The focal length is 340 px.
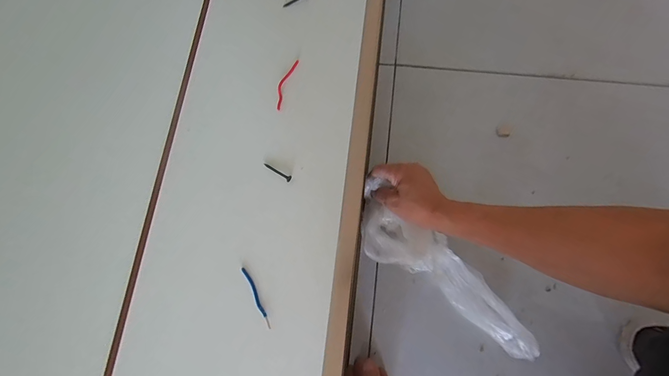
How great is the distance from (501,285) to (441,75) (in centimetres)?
36.9

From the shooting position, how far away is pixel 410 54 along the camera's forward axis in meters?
0.613

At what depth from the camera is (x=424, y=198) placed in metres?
0.426

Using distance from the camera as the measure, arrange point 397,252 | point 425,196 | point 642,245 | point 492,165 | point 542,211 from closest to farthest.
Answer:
1. point 642,245
2. point 542,211
3. point 425,196
4. point 397,252
5. point 492,165

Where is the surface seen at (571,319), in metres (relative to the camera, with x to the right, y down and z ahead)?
(0.341, 0.189, 0.484)

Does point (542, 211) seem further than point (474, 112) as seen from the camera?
No

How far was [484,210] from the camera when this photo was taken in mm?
389

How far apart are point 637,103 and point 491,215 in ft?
1.453

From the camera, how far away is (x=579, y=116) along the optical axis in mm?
574

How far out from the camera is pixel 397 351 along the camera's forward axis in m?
0.497

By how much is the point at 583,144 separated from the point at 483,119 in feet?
0.547

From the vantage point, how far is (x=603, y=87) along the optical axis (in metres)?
0.590

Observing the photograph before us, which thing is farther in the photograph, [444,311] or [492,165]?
[492,165]

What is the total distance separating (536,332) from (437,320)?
14.2 cm

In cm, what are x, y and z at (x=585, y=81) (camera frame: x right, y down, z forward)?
(44.4, -18.8, 59.4)

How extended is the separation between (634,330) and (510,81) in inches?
16.46

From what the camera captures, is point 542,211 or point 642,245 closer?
point 642,245

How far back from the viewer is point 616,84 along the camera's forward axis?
1.928 feet

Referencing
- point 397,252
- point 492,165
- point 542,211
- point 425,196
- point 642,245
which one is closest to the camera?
point 642,245

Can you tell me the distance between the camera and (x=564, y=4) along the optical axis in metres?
0.673

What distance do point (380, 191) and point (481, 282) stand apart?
0.190 meters

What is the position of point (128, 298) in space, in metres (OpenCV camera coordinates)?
(-0.204, 0.110, 0.333)

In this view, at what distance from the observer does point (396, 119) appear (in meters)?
0.586
